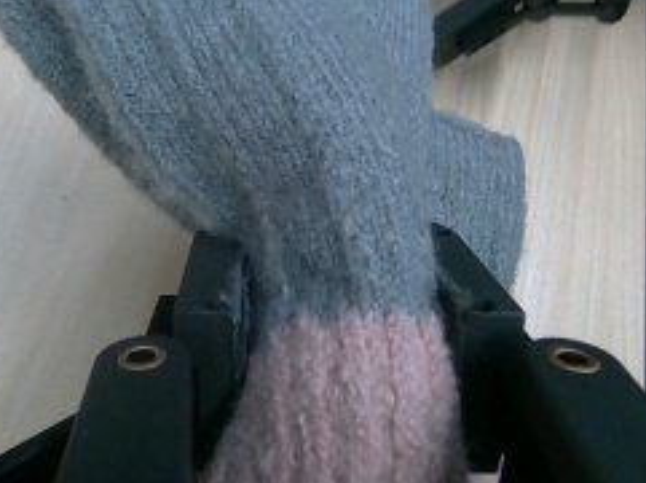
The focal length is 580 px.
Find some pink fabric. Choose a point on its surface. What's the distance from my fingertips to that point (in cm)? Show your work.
Where the fingertips would meet: at (320, 267), depth ≈ 11.4 cm
Pink fabric: at (336, 473), depth ≈ 7.3 cm
Ahead = object depth - fingertip depth = 7.3 - 11.4 = -4.1 cm
Right of the fingertips ≈ -0.1 cm
Down from the fingertips ≈ 2.3 cm
Total distance = √(ahead² + right² + down²) = √((-4.1)² + (-0.1)² + 2.3²) = 4.7 cm
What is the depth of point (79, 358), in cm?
16.0
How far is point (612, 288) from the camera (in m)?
0.21
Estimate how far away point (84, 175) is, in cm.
18.0
